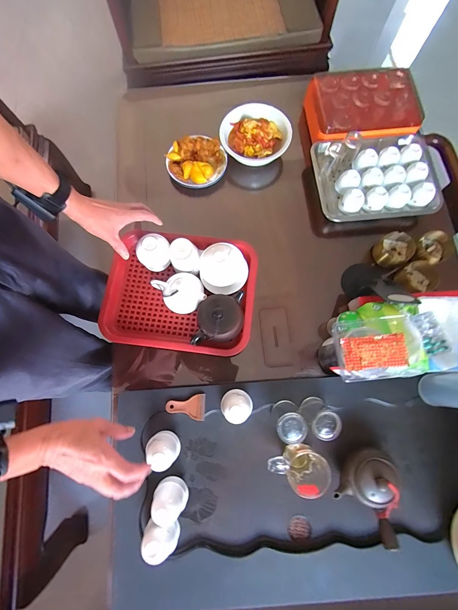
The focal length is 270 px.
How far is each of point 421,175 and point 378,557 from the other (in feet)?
2.605

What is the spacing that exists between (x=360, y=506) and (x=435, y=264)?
52.9 centimetres

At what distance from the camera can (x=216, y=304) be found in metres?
0.534

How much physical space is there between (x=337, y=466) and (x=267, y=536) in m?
0.178

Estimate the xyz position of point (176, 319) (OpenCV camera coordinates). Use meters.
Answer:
(-0.119, 0.032, 0.601)

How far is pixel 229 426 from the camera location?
0.522 meters

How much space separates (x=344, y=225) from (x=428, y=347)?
0.360 metres

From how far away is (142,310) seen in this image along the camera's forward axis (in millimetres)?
603

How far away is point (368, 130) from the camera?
0.668 meters

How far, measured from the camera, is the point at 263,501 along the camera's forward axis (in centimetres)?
49.5

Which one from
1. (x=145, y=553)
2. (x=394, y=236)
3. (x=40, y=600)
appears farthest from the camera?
(x=40, y=600)

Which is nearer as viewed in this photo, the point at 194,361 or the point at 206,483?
the point at 206,483

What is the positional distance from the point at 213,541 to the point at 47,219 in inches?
25.47

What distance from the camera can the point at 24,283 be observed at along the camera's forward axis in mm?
449

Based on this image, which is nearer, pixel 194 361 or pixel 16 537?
pixel 16 537

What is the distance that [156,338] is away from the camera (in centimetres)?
58.2

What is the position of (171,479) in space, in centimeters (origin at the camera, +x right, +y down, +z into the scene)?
(-10.5, 31.9, 48.4)

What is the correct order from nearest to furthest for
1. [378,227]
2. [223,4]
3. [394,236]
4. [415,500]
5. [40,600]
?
[415,500]
[394,236]
[378,227]
[40,600]
[223,4]

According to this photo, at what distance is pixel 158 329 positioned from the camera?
23.30 inches

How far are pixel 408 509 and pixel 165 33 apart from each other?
62.79 inches

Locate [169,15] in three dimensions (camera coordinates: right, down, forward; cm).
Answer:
(-21.7, -105.5, 96.5)

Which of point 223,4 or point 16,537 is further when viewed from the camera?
point 223,4

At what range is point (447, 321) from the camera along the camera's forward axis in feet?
1.636
